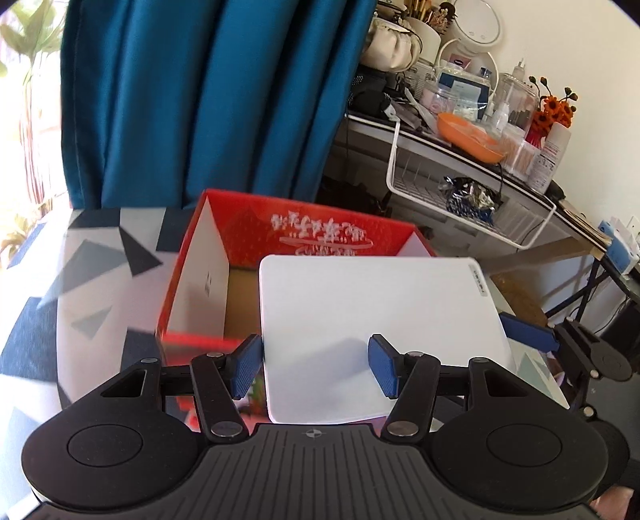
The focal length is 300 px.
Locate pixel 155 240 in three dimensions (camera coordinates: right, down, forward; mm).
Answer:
(-259, -49, 441)

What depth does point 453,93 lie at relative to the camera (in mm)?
572

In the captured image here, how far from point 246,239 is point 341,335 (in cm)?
27.5

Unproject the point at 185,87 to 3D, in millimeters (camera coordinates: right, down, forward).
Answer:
(-173, -246, 324)

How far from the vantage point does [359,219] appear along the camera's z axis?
406 millimetres

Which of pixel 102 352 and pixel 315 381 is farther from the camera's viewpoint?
pixel 102 352

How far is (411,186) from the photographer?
0.554m

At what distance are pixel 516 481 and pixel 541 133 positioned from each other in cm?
107.8

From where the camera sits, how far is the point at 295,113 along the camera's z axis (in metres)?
0.411

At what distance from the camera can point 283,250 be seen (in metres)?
0.419

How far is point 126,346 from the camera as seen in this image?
0.957 ft

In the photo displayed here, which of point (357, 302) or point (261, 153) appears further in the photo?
point (261, 153)

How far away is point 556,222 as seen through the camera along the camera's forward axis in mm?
448

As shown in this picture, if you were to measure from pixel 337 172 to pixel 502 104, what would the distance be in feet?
2.022

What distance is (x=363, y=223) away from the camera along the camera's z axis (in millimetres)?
410

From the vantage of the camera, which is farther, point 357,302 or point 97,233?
point 97,233

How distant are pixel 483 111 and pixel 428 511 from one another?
84.4 centimetres

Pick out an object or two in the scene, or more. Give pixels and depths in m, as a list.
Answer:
- open red carton (207, 280): 0.313 m
- white flat box (380, 300): 0.176 m
